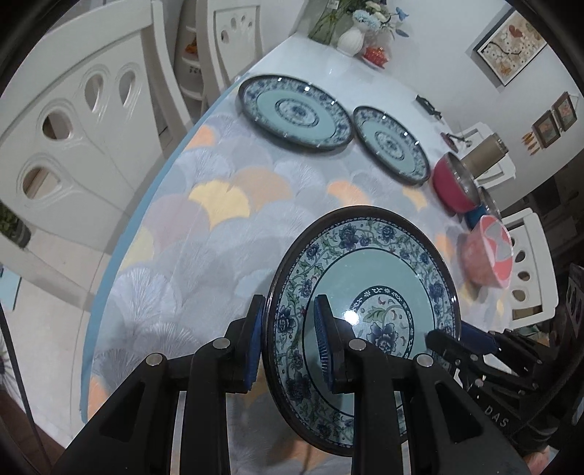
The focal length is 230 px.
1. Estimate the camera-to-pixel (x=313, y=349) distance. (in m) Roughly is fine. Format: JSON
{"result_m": 0.12}
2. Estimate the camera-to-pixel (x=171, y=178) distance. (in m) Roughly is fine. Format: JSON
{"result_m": 0.18}
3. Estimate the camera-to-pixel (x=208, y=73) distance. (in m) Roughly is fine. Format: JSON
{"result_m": 0.35}
